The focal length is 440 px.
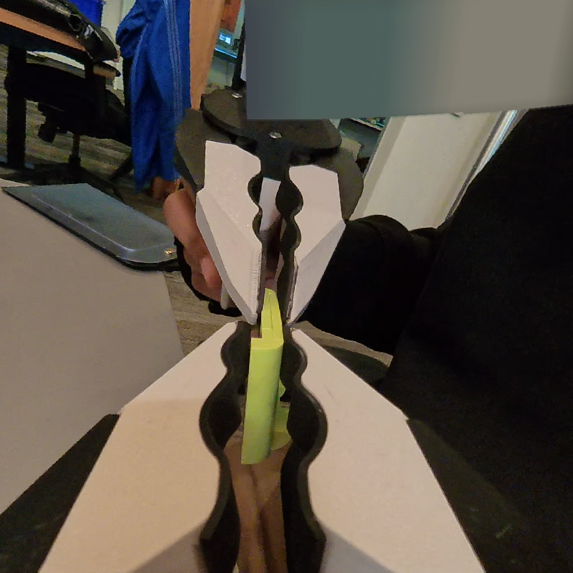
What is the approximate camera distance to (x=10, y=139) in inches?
91.52

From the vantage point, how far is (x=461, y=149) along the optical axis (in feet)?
10.23

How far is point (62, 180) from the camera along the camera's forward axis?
2.29m

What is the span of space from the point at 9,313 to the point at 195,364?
0.28 m

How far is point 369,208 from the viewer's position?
3.16 m

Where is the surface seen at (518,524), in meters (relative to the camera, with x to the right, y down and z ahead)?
(0.038, 0.039, 0.067)

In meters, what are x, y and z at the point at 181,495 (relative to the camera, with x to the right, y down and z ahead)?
(-0.018, 0.036, 0.070)

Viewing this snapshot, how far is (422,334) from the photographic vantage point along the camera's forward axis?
0.922ft

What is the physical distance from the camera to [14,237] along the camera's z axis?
1.391 ft

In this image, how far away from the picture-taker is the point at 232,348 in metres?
0.12

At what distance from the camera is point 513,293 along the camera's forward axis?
22.8 cm

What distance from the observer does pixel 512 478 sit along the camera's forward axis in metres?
0.17

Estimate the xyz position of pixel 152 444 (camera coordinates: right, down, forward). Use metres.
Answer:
(-0.026, 0.031, 0.082)
